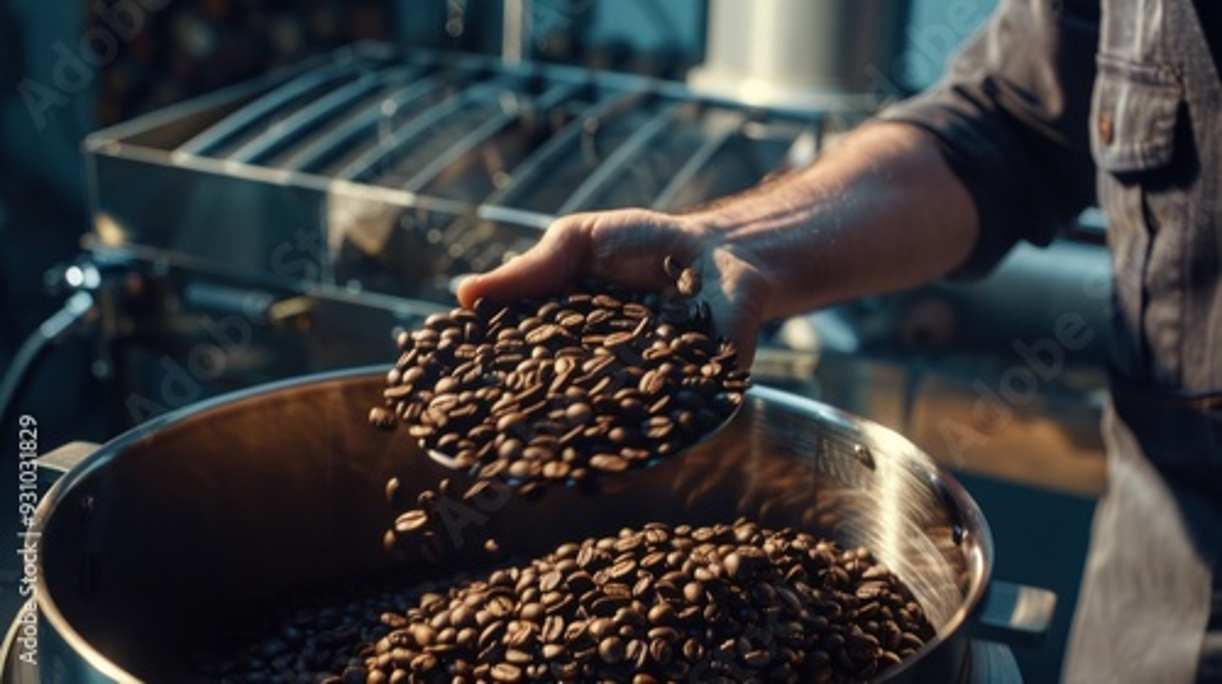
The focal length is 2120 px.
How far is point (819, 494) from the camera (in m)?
0.951
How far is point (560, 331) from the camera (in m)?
0.951
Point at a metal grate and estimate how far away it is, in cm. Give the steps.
Position in the image: (416, 169)
Edges: (94, 199), (819, 125)
Size in pixels = sqrt((819 - 94)^2 + (199 - 125)^2) = 729 px
Actual size ≈ 48.0 cm
Distance = focal length * actual size / size in pixels = 2120 * 48.0 / 729 = 139.6 cm
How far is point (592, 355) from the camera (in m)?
0.943
